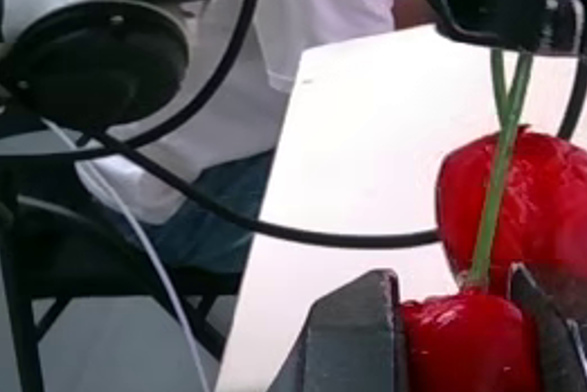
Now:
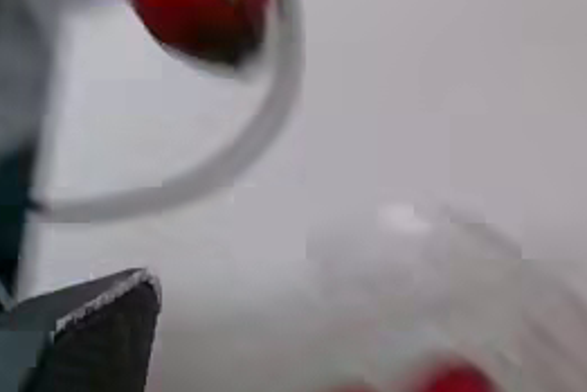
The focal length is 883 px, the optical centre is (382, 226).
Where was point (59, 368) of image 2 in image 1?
on the gripper
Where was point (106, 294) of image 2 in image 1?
on the gripper
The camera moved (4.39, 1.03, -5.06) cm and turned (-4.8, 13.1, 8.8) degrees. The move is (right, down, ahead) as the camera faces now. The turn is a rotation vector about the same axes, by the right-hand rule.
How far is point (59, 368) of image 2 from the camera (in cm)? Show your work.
In image 1: it moves with the camera, so can't triangulate
Depth by eye ≈ 7.2 cm
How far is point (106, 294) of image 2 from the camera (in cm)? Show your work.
In image 1: it moves with the camera, so can't triangulate
Depth by eye ≈ 8.7 cm
